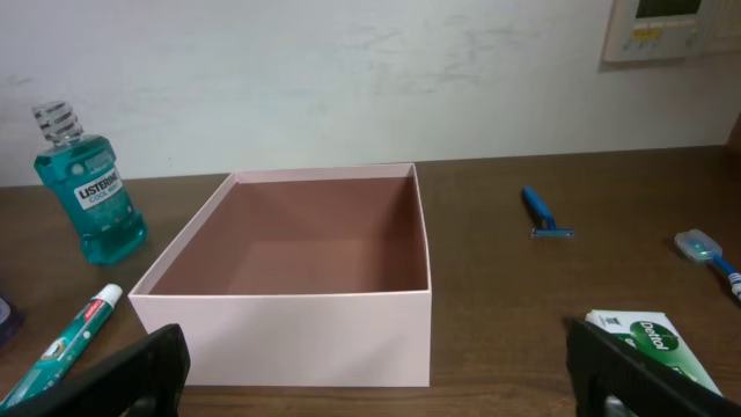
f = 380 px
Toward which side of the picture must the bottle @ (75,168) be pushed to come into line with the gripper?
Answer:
right
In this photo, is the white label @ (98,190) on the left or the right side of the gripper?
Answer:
left
